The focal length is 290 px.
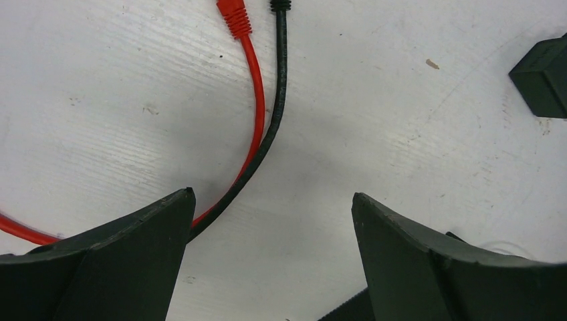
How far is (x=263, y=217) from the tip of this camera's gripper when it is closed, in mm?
61

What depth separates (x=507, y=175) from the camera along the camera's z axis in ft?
0.80

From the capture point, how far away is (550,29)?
220 millimetres

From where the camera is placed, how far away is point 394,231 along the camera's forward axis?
9.3 cm

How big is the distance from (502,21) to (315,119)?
0.16 meters

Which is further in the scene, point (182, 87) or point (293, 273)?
point (293, 273)

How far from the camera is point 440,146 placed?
224mm

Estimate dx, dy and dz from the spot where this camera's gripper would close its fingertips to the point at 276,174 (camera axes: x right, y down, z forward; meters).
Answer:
(0.001, -0.010, 0.052)

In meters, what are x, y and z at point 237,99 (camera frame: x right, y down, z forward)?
(-0.028, -0.041, 0.184)

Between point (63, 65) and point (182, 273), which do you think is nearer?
point (63, 65)

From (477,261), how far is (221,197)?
6.22 inches

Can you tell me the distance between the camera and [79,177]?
175 millimetres

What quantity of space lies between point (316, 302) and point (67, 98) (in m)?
0.22

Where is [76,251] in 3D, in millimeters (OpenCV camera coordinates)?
(-51, 22, 72)

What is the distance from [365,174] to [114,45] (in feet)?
0.60

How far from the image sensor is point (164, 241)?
11.5 cm

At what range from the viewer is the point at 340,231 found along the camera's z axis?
22.3 cm

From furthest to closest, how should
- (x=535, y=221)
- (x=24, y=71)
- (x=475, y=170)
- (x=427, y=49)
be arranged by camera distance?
(x=535, y=221) → (x=475, y=170) → (x=427, y=49) → (x=24, y=71)

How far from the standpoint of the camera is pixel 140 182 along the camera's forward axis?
0.602 feet

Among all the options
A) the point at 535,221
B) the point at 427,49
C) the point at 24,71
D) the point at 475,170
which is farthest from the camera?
the point at 535,221

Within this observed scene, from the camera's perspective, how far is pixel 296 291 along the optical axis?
0.23 m

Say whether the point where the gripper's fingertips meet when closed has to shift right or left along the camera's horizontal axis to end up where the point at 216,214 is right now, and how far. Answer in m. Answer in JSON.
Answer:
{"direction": "left", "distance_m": 0.037}

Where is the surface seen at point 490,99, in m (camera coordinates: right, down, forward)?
(0.163, -0.050, 0.224)

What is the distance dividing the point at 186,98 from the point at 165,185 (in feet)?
0.19

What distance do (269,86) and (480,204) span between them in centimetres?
20.6

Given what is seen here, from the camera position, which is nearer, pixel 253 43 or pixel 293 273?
pixel 253 43

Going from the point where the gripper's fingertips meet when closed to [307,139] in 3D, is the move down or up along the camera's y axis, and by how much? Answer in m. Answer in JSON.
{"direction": "up", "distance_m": 0.034}
